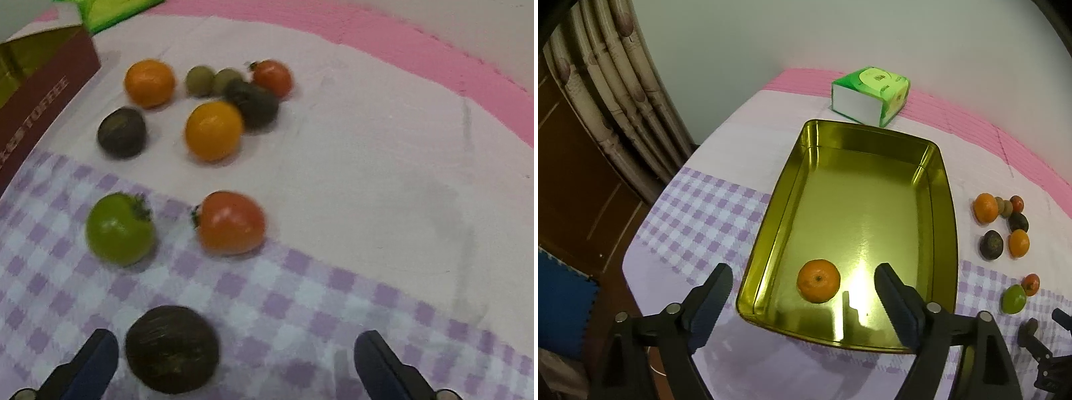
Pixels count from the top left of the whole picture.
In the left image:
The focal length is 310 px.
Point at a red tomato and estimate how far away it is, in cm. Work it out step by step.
Position in the image: (232, 223)
Opposite edges: (195, 223), (267, 223)
Span in the image = 267 - 195 = 72 px
True span ≈ 3.6 cm
Depth = focal length * true span / span in the image = 310 * 3.6 / 72 = 15.5 cm
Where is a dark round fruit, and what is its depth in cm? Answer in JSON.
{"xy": [173, 363], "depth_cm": 12.1}
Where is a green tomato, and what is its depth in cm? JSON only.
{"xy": [120, 229], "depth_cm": 14.4}
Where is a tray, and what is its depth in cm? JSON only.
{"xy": [29, 126], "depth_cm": 20.0}
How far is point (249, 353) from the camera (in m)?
0.145
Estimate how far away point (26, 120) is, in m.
0.195
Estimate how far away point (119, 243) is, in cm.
14.6
